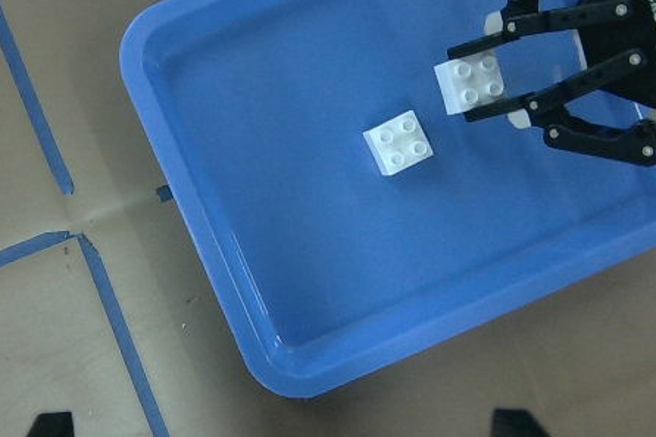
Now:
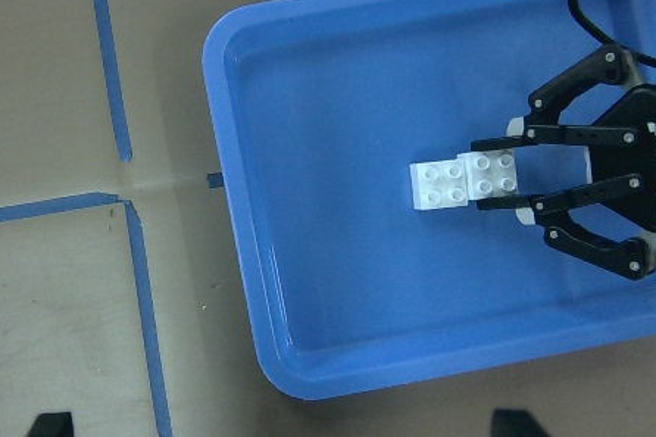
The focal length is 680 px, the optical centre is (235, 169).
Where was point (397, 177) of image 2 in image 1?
[353, 147]
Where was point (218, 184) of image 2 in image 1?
[168, 197]
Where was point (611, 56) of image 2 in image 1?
moved
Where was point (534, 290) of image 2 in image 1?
[516, 231]
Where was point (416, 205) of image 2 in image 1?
[382, 172]
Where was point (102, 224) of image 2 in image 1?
[59, 264]
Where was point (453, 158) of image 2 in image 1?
[406, 109]
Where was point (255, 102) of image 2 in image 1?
[187, 102]
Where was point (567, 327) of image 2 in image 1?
[556, 263]
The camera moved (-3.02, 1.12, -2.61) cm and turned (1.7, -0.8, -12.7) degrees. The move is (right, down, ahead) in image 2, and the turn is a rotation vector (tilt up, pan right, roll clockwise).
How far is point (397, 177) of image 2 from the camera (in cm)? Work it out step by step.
In image 1: (353, 147)
Lens distortion: small
Corrected for the turn = (353, 147) rotated by (-1.7, 0.8, 12.7) degrees = (362, 195)
Parallax in x = 362 - 397 = -35 px
Pixels from centre = 362 - 235 = 127 px
Depth = (focal length * move right - pixels from centre * move ahead) / parallax = (680 * (-3.02) - 127 * (-2.61)) / (-35) = (-2053.6 - (-331.47)) / (-35) = -1722.13 / (-35) = 49.2 cm
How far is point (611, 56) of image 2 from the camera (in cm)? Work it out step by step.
In image 1: it moved, so can't triangulate
Depth ~ 37.9 cm
